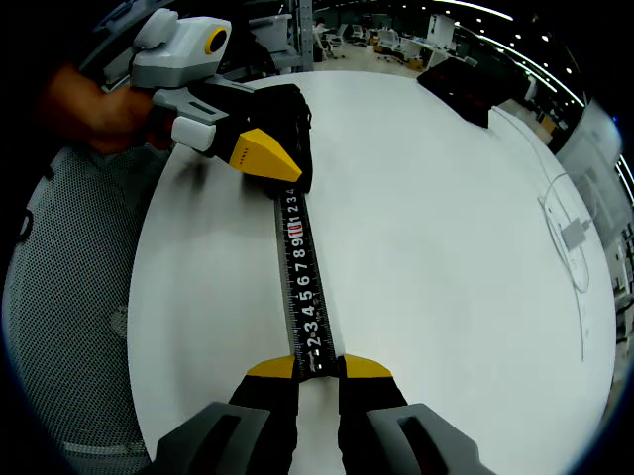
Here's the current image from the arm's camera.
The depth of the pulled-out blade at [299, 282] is 0.13 m.
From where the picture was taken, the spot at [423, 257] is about 0.15 m away.
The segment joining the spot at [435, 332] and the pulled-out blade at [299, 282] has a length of 0.11 m.
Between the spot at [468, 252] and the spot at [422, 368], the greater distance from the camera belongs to the spot at [468, 252].
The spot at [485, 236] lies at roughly 0.16 m from the camera.
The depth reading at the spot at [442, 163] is 0.20 m.
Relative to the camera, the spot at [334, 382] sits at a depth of 0.12 m.
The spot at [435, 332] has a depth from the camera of 0.13 m.
